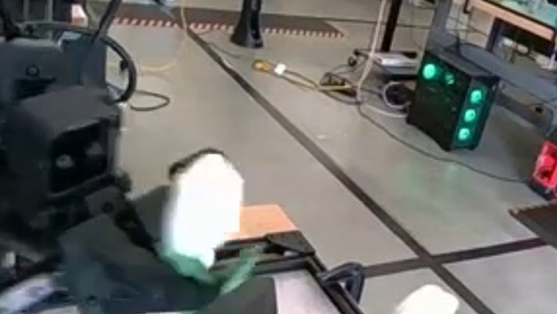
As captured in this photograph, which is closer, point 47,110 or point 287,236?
point 47,110

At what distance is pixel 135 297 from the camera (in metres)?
0.35

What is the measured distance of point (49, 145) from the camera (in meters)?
0.36

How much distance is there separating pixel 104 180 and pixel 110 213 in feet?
0.07

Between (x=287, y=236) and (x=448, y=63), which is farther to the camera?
(x=448, y=63)

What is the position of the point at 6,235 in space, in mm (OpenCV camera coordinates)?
(-156, 46, 387)

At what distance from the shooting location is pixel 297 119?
4.13 metres

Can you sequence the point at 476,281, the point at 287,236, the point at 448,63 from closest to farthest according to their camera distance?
the point at 287,236 → the point at 476,281 → the point at 448,63

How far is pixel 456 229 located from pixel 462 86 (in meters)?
1.20

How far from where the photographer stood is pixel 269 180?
3288 millimetres

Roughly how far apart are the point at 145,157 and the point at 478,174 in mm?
1977

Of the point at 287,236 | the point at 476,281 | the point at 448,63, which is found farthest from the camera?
the point at 448,63

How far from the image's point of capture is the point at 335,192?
3.29 m

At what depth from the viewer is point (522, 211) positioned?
343.3 cm

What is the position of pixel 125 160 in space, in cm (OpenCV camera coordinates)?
(-74.0, 2.6, 325.3)

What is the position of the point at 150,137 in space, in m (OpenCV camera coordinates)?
(-0.669, -0.097, 3.536)

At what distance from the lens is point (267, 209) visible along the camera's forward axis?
3.702 ft

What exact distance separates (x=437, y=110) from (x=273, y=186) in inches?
59.14

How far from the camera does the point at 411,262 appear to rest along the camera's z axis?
278.6cm

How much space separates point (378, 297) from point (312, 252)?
5.336 feet

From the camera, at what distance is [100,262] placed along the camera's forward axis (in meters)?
0.35

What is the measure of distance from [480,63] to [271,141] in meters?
1.51
